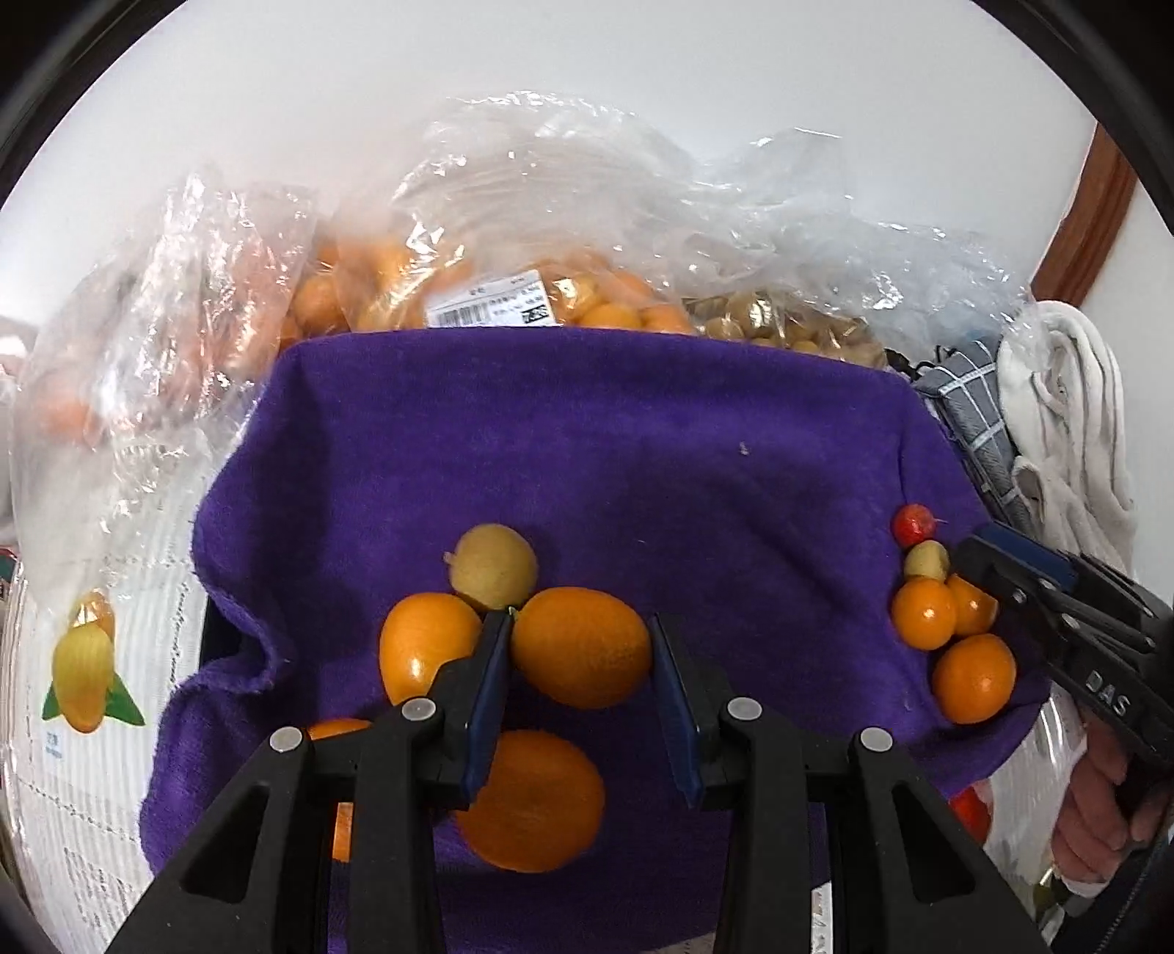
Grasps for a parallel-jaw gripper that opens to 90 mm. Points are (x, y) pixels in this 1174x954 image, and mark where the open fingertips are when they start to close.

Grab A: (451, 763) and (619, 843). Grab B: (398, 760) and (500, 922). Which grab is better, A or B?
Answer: A

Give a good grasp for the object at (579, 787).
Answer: [[450, 757], [621, 842]]

